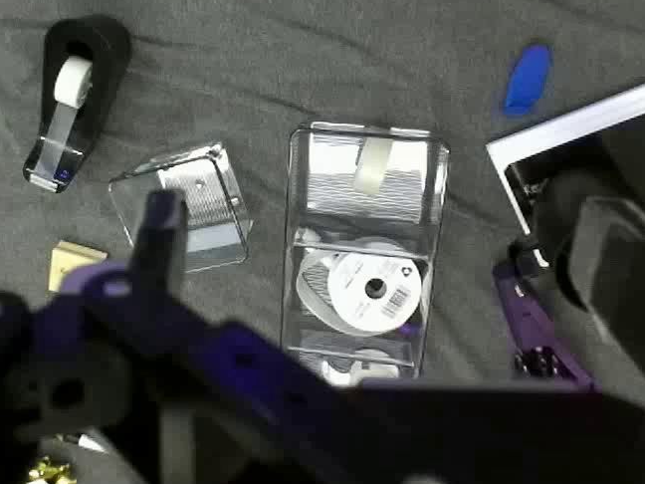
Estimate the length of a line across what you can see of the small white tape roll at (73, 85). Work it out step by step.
Physical span ≈ 4.3 cm
Opposite edges: (65, 105), (81, 58)
Span in the image = sqrt((81 - 65)^2 + (105 - 58)^2) = 50 px
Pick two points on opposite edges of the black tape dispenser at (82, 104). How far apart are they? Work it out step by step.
Physical span ≈ 6.0 cm
Opposite edges: (42, 97), (110, 109)
Span in the image = sqrt((110 - 42)^2 + (109 - 97)^2) = 69 px
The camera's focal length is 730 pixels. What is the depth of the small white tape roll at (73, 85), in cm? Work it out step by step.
Depth = focal length * physical span / span in the image = 730 * 4.3 / 50 = 62.8 cm
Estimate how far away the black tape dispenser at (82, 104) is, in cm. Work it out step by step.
Depth = focal length * physical span / span in the image = 730 * 6.0 / 69 = 63.5 cm
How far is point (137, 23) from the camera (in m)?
0.654
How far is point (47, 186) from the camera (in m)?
0.656
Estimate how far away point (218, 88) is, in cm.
66.1
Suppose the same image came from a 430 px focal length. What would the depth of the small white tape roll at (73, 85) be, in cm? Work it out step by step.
Depth = focal length * physical span / span in the image = 430 * 4.3 / 50 = 37.0 cm
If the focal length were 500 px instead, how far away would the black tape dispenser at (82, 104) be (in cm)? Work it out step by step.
Depth = focal length * physical span / span in the image = 500 * 6.0 / 69 = 43.5 cm
